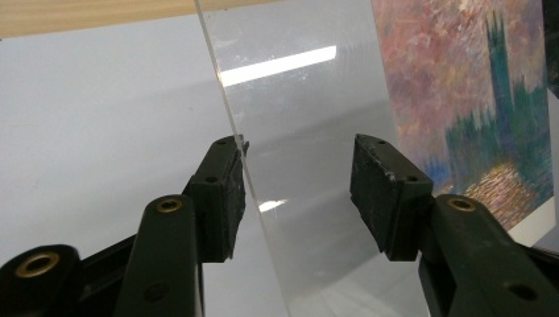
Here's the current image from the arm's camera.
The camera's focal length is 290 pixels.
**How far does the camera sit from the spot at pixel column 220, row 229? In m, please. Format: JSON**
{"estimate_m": 0.081}

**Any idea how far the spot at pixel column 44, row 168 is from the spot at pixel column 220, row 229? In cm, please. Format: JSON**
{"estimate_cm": 19.4}

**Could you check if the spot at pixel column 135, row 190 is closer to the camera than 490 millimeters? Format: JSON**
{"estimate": true}

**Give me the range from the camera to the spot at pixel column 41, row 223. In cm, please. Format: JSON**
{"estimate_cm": 18.8}

